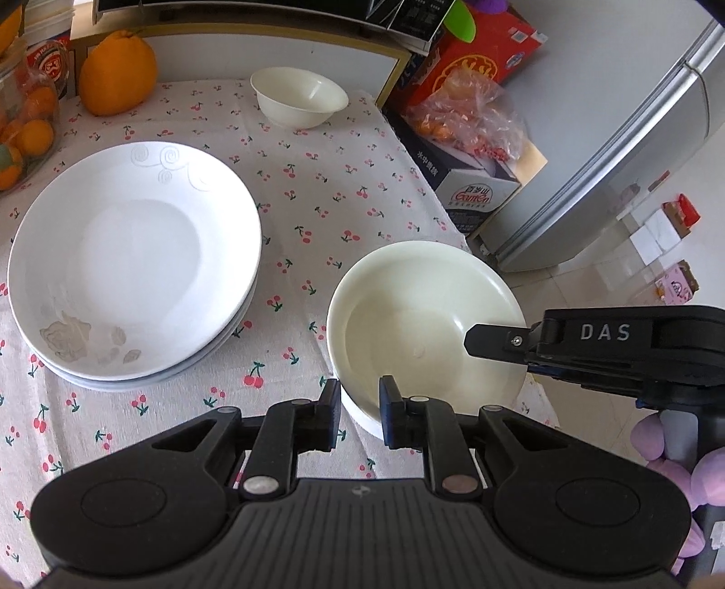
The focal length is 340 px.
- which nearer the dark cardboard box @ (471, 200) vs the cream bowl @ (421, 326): cream bowl
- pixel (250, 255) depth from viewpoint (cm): 18.9
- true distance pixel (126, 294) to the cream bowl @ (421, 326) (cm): 18.5
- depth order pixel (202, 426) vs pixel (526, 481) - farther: pixel (202, 426)
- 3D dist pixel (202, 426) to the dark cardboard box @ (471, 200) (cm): 73.4
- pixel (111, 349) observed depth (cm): 14.8
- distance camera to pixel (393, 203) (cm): 33.3
